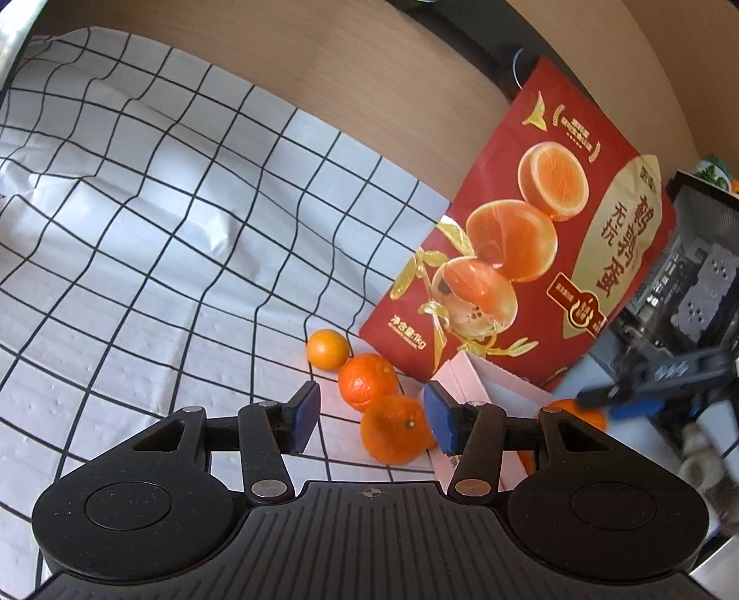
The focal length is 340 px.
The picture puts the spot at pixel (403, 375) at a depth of 33.8 centimeters.
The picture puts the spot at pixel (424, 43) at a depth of 26.3 centimeters.
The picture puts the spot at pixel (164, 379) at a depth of 16.9 centimeters.
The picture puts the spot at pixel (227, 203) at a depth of 24.3 centimeters.
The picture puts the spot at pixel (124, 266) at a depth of 20.4 centimeters.
